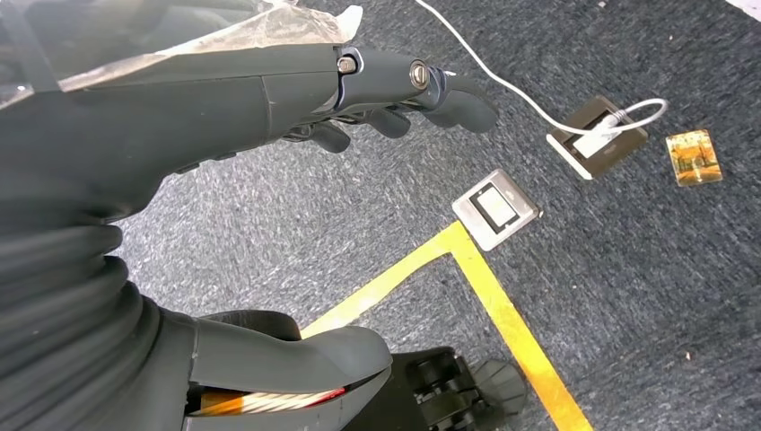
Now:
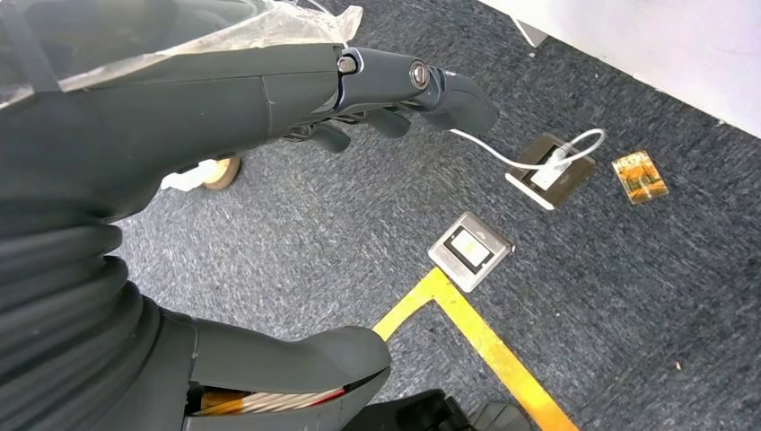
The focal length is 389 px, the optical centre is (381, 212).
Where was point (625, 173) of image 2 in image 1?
[679, 152]
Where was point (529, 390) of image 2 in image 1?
[531, 354]
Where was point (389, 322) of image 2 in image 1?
[402, 269]
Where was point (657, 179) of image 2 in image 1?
[713, 163]
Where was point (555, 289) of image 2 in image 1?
[576, 261]
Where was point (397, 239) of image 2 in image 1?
[422, 187]
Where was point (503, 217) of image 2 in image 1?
[536, 180]
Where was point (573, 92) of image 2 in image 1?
[640, 54]
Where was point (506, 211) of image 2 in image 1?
[540, 174]
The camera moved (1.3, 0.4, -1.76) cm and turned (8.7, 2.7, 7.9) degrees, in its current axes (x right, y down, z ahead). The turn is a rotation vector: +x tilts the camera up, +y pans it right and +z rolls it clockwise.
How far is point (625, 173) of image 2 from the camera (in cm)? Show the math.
Same point in image 1: (679, 152)
Lens distortion: small
Without the rotation = (679, 152) rotated by (-8.7, -2.7, -7.9) degrees = (639, 175)
Parallax in x = 639 − 625 = 14 px
Pixels from centre = 639 − 381 = 258 px
Depth = (focal length × move right − pixels from centre × move ahead) / parallax = (389 × 1.3 − 258 × (-1.76)) / 14 = (505.7 − (-454.08)) / 14 = 959.78 / 14 = 68.6 cm
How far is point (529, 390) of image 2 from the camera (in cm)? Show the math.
Same point in image 1: (531, 354)
Lens distortion: small
Without the rotation = (531, 354) rotated by (-8.7, -2.7, -7.9) degrees = (542, 399)
Parallax in x = 542 − 529 = 13 px
Pixels from centre = 542 − 381 = 161 px
Depth = (focal length × move right − pixels from centre × move ahead) / parallax = (389 × 1.3 − 161 × (-1.76)) / 13 = (505.7 − (-283.36)) / 13 = 789.06 / 13 = 60.7 cm
